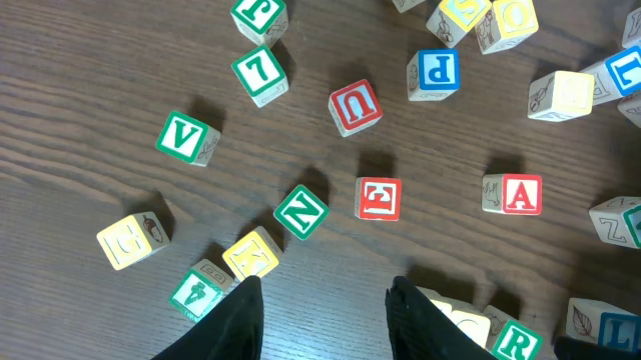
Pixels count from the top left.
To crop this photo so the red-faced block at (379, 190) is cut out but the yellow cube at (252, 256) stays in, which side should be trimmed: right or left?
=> right
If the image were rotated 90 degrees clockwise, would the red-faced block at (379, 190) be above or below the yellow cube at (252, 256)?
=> below
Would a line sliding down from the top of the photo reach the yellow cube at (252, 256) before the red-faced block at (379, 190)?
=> no
